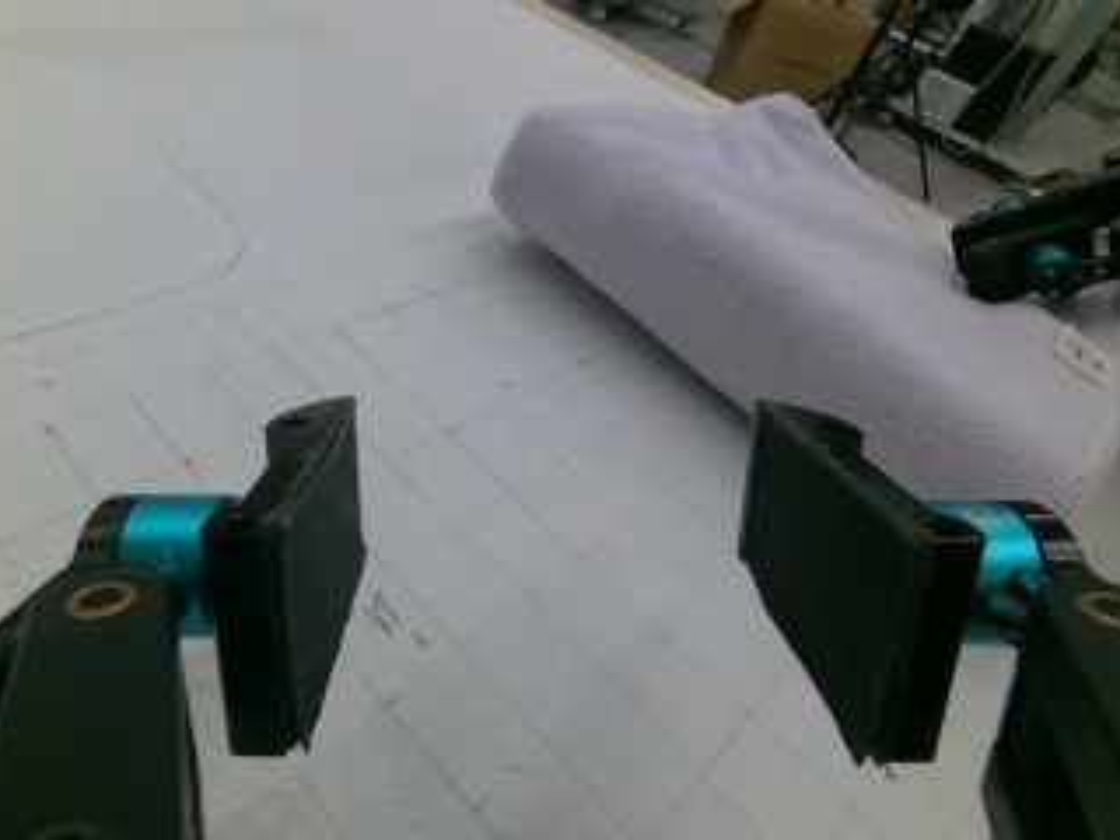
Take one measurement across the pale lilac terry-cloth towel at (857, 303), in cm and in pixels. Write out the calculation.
Physical size ≈ 19.3 cm
Opposite edges: (526, 115), (1116, 451)
Size in pixels = √((1116 − 526)² + (451 − 115)²) = 679 px
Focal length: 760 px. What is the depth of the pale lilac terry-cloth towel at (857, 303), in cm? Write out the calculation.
Distance = focal length × physical size / size in pixels = 760 × 19.3 / 679 = 21.6 cm
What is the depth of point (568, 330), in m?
0.25
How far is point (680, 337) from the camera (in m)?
0.23
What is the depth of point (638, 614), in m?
0.17
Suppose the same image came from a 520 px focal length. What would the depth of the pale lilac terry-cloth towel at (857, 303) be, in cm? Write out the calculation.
Distance = focal length × physical size / size in pixels = 520 × 19.3 / 679 = 14.8 cm
